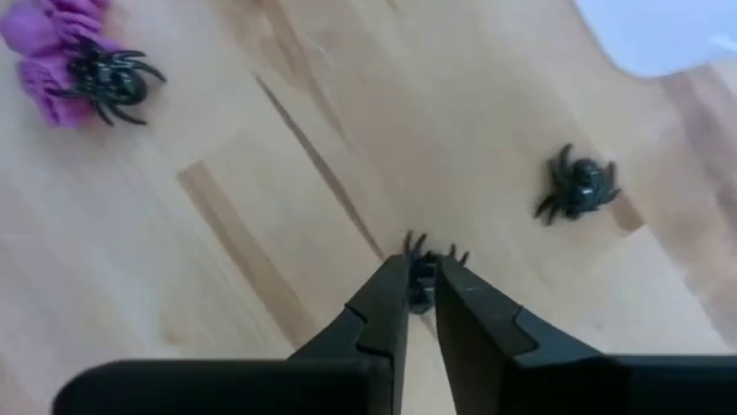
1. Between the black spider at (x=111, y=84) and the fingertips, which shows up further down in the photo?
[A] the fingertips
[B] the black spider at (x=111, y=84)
A
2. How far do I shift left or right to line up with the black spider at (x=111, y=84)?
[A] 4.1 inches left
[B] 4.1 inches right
A
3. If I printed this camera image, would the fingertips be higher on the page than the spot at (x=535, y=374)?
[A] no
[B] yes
B
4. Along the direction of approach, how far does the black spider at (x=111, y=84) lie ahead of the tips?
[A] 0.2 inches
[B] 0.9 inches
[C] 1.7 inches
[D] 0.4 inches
C
